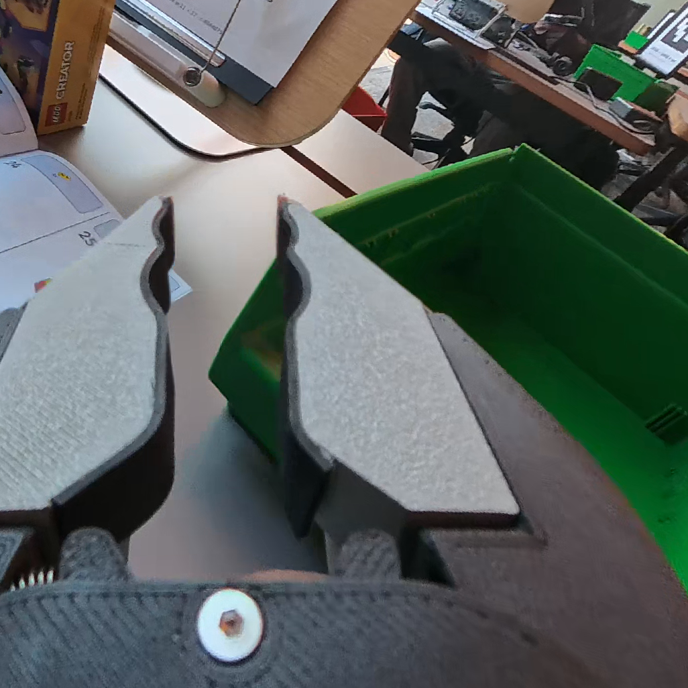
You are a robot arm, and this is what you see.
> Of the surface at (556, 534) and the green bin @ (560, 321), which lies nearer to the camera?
the surface at (556, 534)
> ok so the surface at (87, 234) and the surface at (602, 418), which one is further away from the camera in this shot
the surface at (602, 418)
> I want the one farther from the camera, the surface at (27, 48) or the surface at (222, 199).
the surface at (222, 199)
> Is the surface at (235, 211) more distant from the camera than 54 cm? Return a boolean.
false
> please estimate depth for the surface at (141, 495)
7 cm
